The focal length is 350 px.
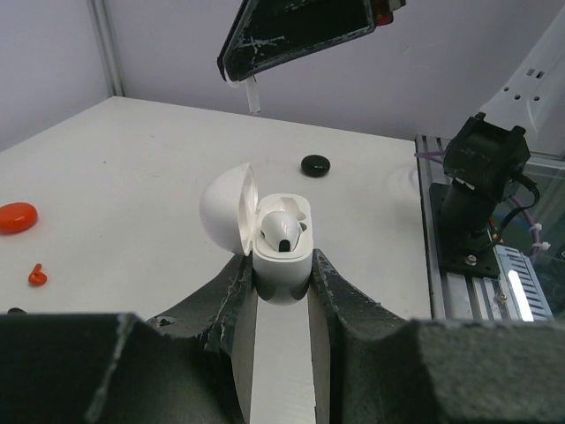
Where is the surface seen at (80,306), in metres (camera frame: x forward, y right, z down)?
(0.350, -0.206, 0.093)

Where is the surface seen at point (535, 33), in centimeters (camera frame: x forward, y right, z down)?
(59.6, 43.9, -31.7)

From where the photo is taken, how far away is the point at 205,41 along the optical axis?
29.09 inches

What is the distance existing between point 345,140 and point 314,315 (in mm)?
625

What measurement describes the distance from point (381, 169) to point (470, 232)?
20.0 centimetres

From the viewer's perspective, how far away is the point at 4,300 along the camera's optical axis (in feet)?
1.149

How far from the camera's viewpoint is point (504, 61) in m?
0.631

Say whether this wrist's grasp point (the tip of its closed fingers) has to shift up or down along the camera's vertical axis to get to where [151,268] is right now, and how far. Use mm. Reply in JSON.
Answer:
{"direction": "down", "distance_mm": 42}

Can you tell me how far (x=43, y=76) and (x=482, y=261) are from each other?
31.95 inches

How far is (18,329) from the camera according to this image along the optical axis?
34 mm

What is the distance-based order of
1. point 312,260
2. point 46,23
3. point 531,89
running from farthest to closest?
1. point 46,23
2. point 531,89
3. point 312,260

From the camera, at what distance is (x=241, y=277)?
108mm

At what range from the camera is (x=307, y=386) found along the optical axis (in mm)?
298

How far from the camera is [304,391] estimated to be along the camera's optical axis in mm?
294

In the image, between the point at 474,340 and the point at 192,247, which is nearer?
the point at 474,340

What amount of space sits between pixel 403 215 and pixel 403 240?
0.059 m

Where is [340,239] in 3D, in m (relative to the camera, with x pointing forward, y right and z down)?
(0.455, 0.075, 0.032)

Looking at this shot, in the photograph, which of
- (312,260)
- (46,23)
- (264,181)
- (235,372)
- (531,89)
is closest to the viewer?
(235,372)

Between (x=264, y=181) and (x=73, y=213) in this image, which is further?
(x=264, y=181)

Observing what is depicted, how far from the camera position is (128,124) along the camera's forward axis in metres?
0.705

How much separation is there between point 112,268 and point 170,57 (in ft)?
1.878

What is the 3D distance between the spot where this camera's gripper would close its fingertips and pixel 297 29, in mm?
118

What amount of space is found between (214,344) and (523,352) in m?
0.047

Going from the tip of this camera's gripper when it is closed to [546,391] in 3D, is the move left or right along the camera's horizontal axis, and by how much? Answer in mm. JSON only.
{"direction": "right", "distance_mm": 23}

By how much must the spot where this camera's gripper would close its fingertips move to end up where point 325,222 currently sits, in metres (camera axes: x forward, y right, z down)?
(0.332, 0.059, -0.009)

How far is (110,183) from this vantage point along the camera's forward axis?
20.83 inches

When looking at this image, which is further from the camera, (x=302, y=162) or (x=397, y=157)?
(x=397, y=157)
